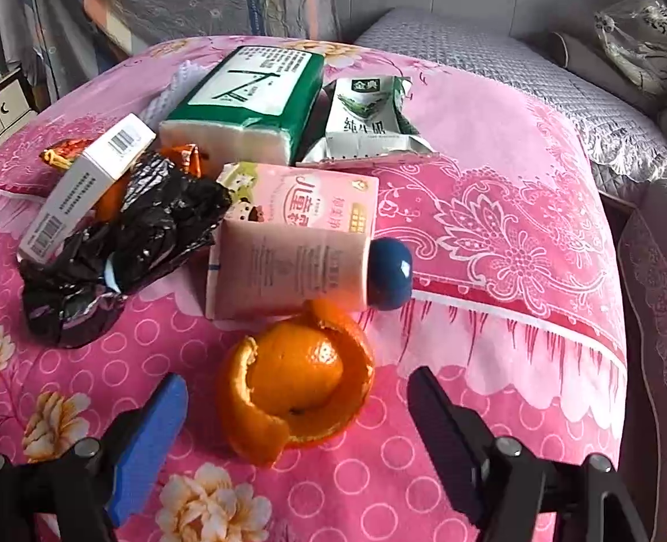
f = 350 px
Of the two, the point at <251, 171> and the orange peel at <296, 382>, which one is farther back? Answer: the point at <251, 171>
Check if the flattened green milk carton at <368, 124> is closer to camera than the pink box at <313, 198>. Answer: no
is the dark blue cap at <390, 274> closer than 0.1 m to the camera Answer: no
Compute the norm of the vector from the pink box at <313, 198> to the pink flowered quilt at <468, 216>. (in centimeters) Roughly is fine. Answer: 10 cm
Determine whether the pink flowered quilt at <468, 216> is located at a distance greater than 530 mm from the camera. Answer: no
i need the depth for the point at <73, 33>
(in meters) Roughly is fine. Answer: 1.13 m
